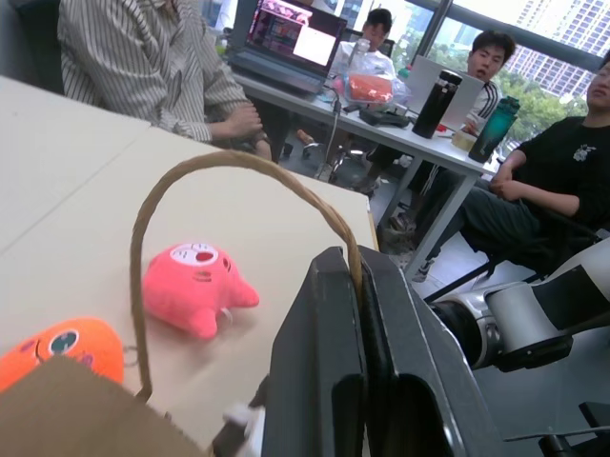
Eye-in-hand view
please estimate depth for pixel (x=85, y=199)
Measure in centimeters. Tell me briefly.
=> From where the picture was taken, pixel (x=85, y=199) is about 47.6 centimeters away.
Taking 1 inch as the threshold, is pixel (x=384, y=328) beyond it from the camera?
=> yes
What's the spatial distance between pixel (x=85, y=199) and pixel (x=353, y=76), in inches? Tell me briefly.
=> The segment joining pixel (x=85, y=199) and pixel (x=353, y=76) has a length of 34.1 inches.
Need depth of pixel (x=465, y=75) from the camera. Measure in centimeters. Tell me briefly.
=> Pixel (x=465, y=75) lies at roughly 106.8 centimeters from the camera.
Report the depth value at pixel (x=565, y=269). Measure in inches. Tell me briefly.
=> From the viewpoint of this photo, pixel (x=565, y=269) is 13.0 inches away.
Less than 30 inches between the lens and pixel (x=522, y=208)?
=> no
